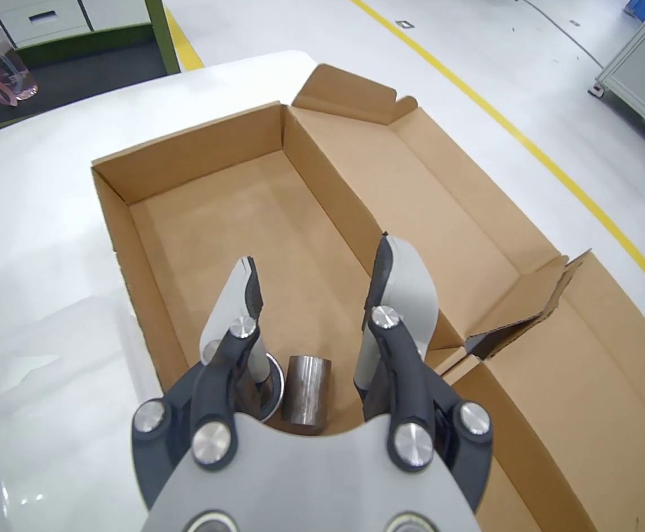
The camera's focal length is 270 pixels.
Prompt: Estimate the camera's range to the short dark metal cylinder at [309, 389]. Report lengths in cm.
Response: 21.4

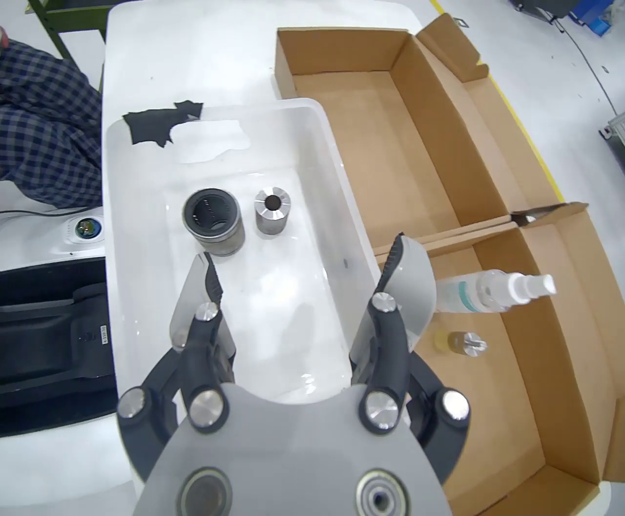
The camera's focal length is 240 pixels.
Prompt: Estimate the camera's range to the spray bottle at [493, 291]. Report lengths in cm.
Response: 19.4

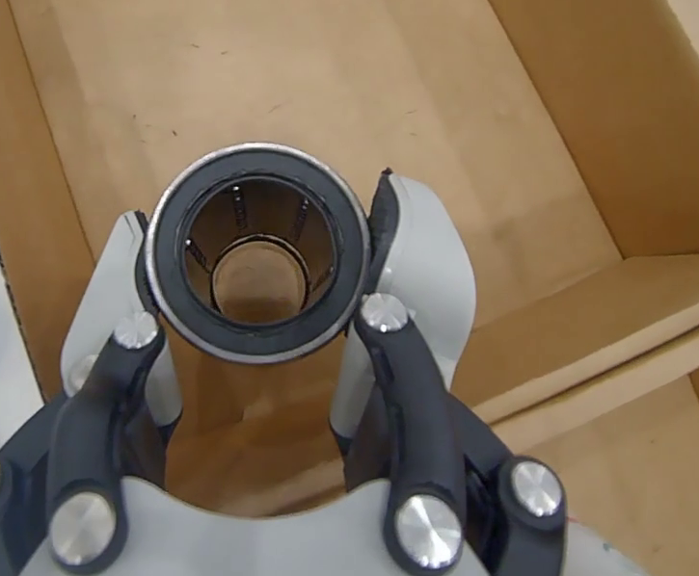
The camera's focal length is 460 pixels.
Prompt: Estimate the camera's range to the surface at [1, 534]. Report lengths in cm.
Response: 6.1

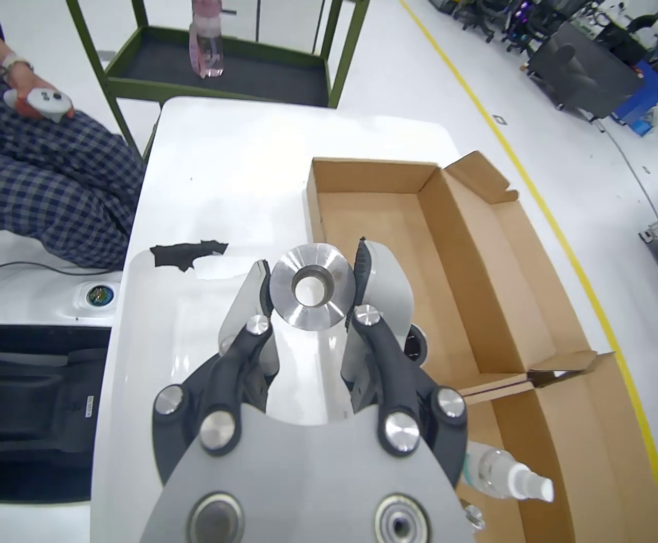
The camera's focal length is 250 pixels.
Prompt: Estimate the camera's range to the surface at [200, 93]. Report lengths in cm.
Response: 64.2

